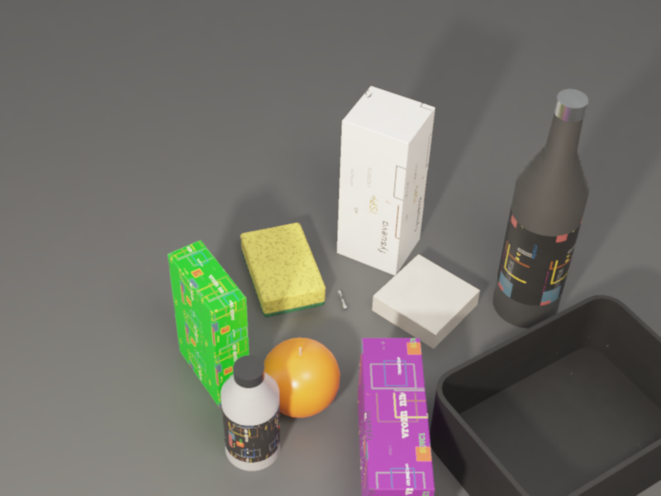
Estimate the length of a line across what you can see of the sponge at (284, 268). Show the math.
True size ≈ 7.7 cm
Opposite edges: (251, 280), (313, 259)
Size in pixels = √((313 - 251)² + (280 - 259)²) = 65 px
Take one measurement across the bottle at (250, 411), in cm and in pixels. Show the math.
True size ≈ 5.4 cm
Opposite edges: (222, 413), (278, 411)
Size in pixels = √((278 - 222)² + (413 - 411)²) = 56 px
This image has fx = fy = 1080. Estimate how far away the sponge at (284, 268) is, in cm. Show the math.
Depth = focal length × true size / size in pixels = 1080 × 7.7 / 65 = 127.9 cm
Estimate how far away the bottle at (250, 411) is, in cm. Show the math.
Depth = focal length × true size / size in pixels = 1080 × 5.4 / 56 = 104.1 cm
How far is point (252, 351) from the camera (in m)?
1.197
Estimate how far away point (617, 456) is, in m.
1.108
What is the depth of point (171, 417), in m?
1.134
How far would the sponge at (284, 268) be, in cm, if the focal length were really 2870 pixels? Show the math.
Depth = focal length × true size / size in pixels = 2870 × 7.7 / 65 = 340.0 cm
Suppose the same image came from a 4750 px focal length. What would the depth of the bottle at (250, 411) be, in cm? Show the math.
Depth = focal length × true size / size in pixels = 4750 × 5.4 / 56 = 458.0 cm
